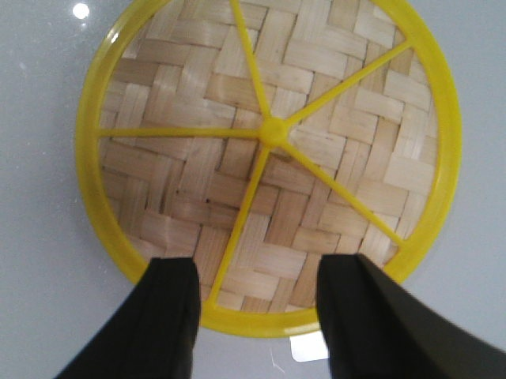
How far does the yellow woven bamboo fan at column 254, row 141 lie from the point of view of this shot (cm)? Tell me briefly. Roughly 20.1 cm.
